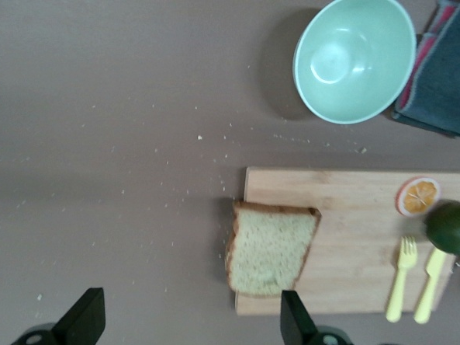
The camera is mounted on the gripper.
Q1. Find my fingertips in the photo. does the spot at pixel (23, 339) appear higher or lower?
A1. lower

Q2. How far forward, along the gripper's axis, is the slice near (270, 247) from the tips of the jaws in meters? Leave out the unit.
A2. 0.230

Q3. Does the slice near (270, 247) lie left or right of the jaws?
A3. right

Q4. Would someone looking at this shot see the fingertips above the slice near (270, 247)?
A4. no

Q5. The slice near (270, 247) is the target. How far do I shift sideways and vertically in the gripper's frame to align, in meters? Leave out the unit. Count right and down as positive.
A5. 0.086, 0.046

